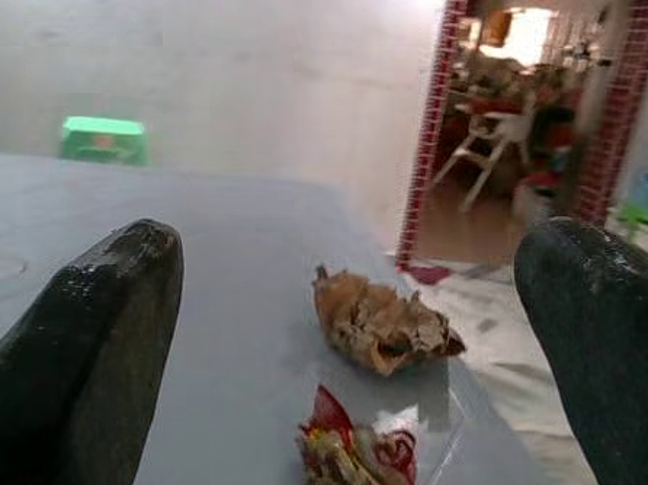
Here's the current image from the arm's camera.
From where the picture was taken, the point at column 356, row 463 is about 11.3 inches away.
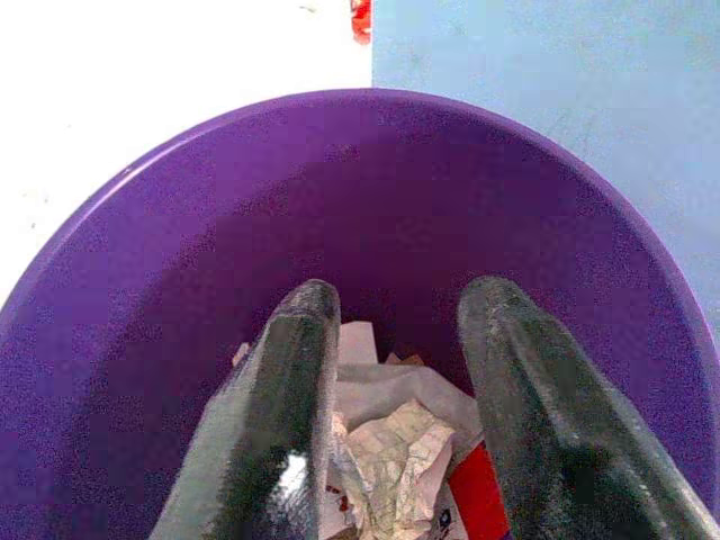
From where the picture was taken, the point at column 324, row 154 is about 10.5 inches away.
